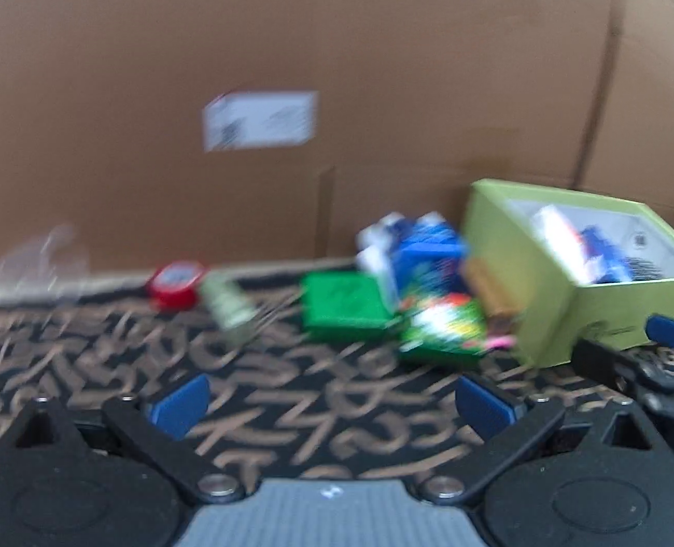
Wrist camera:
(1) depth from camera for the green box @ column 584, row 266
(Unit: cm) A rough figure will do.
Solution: 31 cm
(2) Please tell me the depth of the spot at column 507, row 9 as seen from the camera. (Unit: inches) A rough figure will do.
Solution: 11 in
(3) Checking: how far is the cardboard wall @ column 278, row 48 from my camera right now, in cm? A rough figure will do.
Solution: 26 cm
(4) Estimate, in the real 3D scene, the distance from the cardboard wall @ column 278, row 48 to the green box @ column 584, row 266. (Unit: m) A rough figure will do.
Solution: 0.32 m
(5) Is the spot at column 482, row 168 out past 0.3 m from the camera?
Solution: yes
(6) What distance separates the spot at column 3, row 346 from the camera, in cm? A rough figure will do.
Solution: 22 cm
